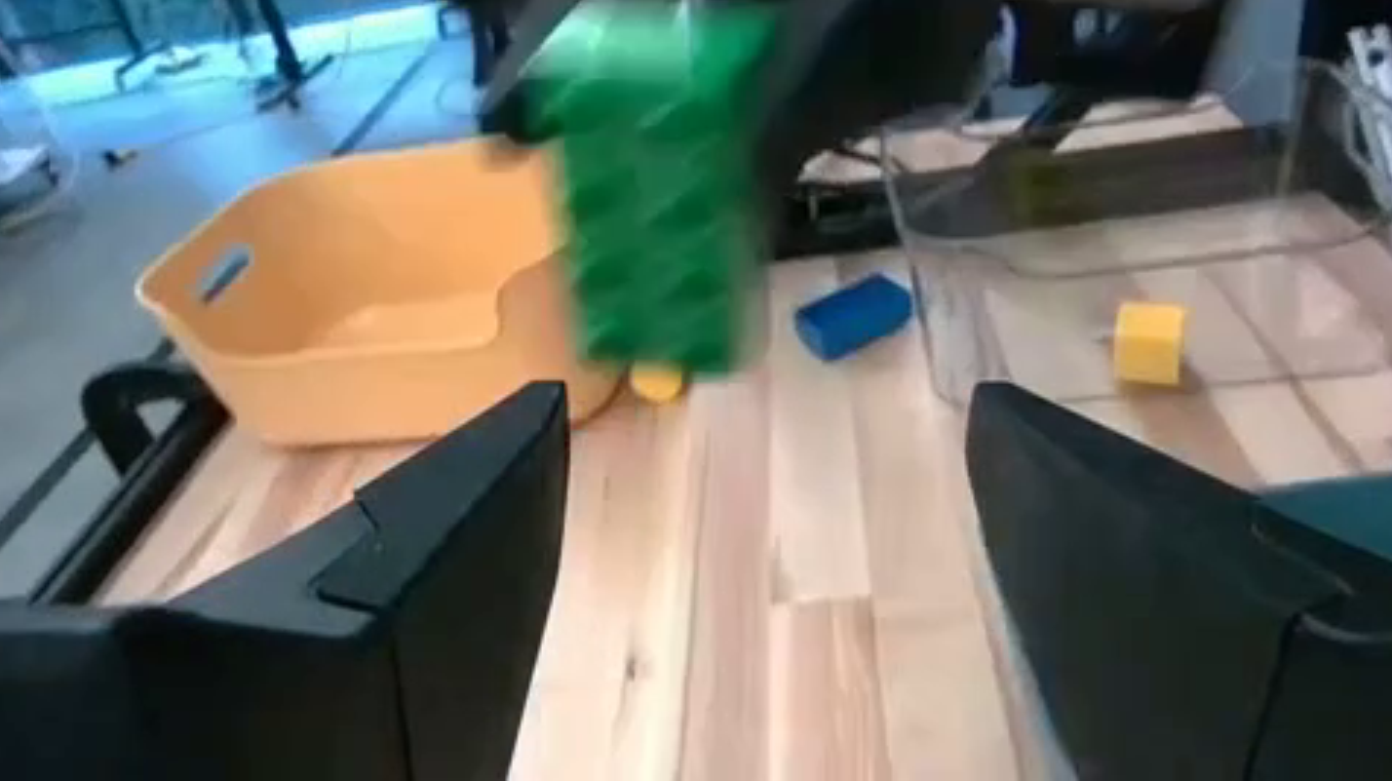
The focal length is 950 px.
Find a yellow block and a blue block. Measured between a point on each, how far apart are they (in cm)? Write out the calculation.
Yellow block: at (1144, 346), depth ≈ 47.7 cm
Blue block: at (867, 311), depth ≈ 55.6 cm
Difference in the image plane ≈ 12.7 cm
Depth difference = 55.6 − 47.7 = 7.9 cm
Straight-line distance = √(difference in the image plane² + depth difference²) = √(12.7² + 7.9²) = 15.0 cm
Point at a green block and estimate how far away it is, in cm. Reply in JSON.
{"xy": [638, 74], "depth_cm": 13.9}
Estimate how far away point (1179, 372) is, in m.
0.48
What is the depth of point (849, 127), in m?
0.16
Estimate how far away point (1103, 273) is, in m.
0.57
